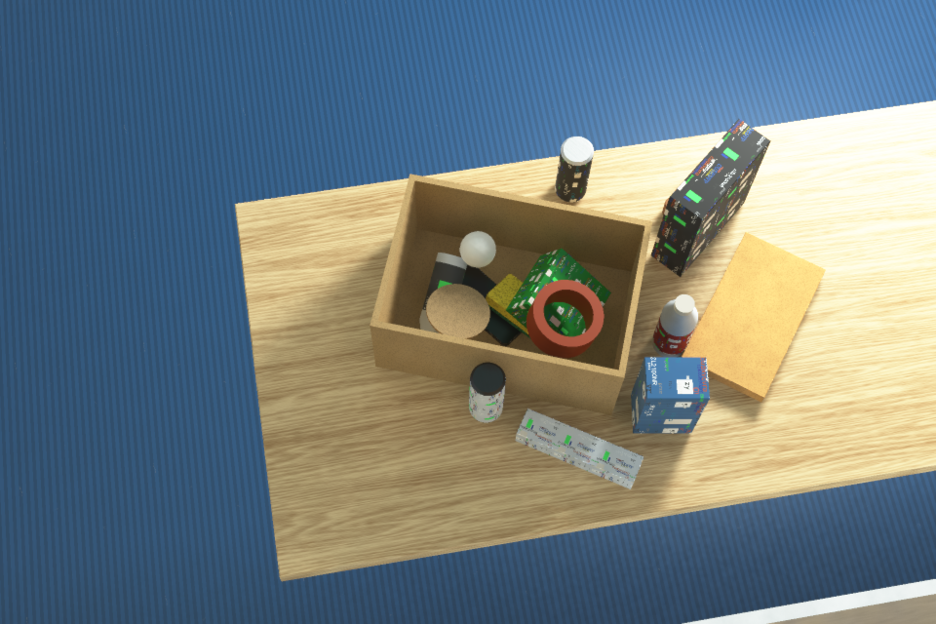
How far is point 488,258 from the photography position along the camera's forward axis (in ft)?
6.862

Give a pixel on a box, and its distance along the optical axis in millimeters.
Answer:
(669, 395), 1950 millimeters

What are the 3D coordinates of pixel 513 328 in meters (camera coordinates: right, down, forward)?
(0.073, 0.026, 2.153)

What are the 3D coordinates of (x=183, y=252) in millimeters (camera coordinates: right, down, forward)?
(-641, -135, 3035)

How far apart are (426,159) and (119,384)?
86.4cm

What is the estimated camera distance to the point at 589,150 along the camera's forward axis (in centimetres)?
214.1

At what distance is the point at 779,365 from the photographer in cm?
212.2

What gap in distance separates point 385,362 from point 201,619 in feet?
2.987

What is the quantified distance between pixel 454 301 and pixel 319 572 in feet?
1.512

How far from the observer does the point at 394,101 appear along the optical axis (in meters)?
3.196

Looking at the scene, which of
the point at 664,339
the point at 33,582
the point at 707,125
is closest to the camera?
the point at 664,339

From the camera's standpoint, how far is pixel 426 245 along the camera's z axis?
2218 millimetres

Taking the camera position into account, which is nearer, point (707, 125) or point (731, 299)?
point (731, 299)

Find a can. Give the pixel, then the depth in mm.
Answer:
(573,169), 2147 mm

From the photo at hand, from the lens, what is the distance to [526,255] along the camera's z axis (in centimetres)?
221.2

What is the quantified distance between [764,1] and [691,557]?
1411 mm

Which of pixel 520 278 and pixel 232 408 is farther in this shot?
pixel 232 408

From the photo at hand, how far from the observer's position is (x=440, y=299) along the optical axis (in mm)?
2089

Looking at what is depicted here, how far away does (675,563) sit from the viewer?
277.2cm
